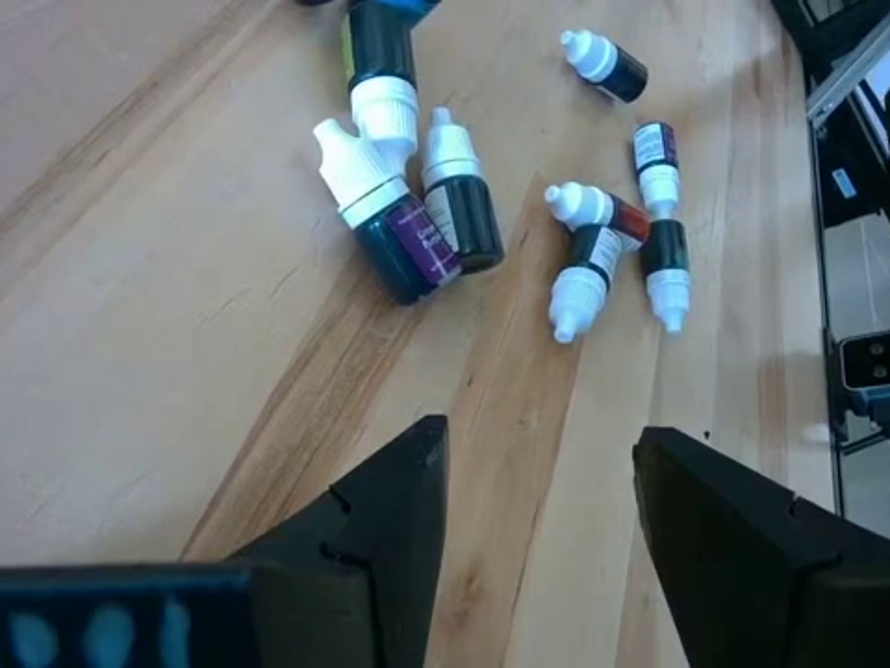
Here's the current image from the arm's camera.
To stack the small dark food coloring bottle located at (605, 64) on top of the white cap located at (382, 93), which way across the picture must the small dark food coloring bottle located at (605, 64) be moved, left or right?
left
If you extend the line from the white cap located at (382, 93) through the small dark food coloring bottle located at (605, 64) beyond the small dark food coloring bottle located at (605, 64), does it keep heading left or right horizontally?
right
